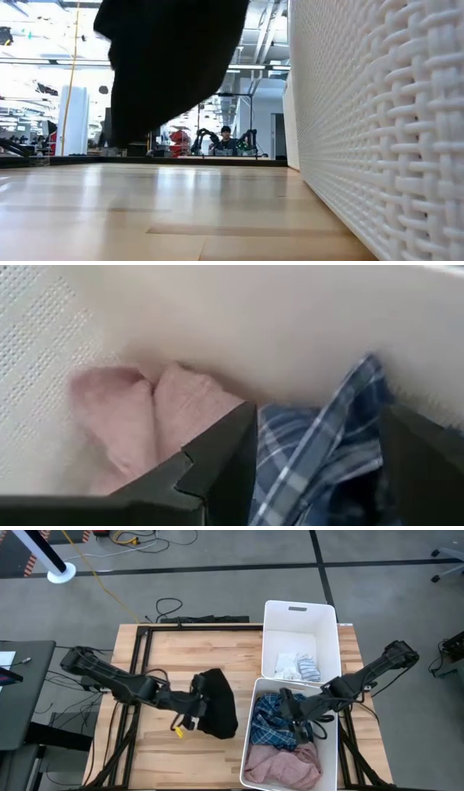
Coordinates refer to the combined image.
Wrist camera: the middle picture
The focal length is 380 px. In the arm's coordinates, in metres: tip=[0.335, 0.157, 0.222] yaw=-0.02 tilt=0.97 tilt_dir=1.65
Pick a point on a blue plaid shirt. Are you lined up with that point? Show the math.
Blue plaid shirt: pixel (337, 434)
Where the gripper would land if it went straight down: (326, 493)
Offset right in the image ~ 0.007 m
Offset up in the image ~ 0.023 m
Image right, in the arm's axes = (cos(yaw), sin(yaw)) = (cos(-0.02), sin(-0.02)) = (1.000, -0.020)
Image up, in the arm's axes = (-sin(yaw), cos(yaw)) = (0.020, 1.000)
Move = offset right * image right + offset up * image up = 0.007 * (1.000, -0.020) + 0.023 * (0.020, 1.000) = (0.007, 0.023) m
Goal = tip + move = (0.335, 0.157) + (0.007, 0.023) = (0.342, 0.180) m
Length of the move = sqrt(0.007**2 + 0.023**2) = 0.024 m
Lined up (within 0.02 m)? 0.024 >= 0.02, so no
